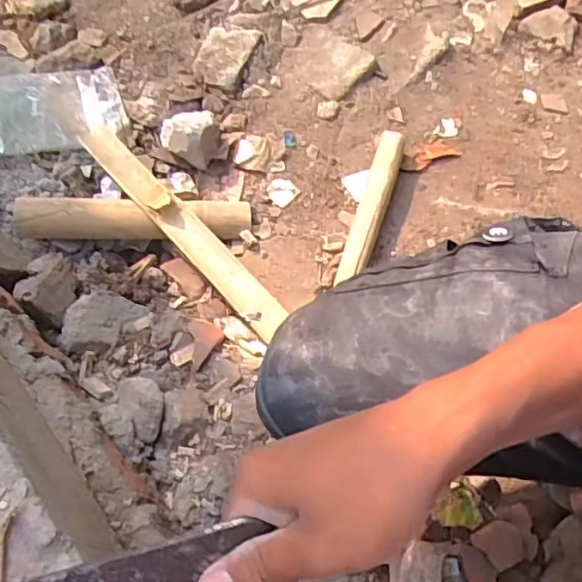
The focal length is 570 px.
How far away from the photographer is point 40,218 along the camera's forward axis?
697 millimetres

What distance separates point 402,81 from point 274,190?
253mm

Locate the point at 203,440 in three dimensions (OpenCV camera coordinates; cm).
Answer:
(-9.4, 15.9, 61.1)

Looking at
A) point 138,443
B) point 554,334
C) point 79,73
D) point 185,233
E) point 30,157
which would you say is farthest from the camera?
point 79,73

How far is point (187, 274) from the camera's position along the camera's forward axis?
0.715 meters

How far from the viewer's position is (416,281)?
0.399 m

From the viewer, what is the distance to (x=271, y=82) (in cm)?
86.1

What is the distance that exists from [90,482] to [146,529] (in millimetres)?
64

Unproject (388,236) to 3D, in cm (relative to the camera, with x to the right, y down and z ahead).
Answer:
(12.5, -7.0, 73.6)

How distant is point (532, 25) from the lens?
0.890 meters

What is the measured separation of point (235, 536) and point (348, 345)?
0.491ft

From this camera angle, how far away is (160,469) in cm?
59.1

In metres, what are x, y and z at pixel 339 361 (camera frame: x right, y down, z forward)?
(0.032, 0.046, 0.373)

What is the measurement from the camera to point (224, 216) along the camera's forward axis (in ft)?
2.397

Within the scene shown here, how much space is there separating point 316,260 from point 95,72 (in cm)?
44.2

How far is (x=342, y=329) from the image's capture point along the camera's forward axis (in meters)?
0.382

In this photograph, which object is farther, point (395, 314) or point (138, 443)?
point (138, 443)

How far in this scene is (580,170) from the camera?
2.517ft

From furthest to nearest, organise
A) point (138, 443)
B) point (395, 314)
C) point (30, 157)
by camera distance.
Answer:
point (30, 157), point (138, 443), point (395, 314)

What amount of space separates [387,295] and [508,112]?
21.95 inches

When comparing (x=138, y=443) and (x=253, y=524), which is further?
(x=138, y=443)
